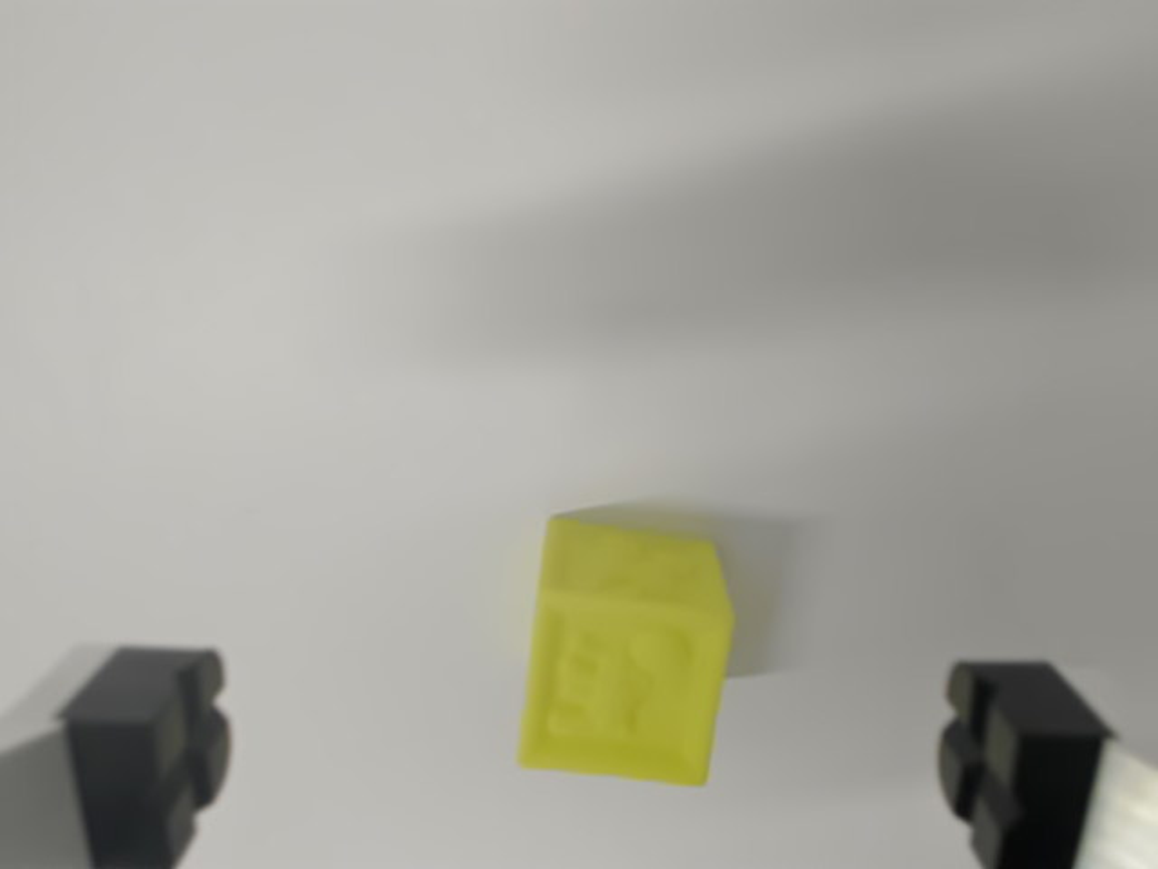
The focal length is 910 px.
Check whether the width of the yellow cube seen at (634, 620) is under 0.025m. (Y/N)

N.

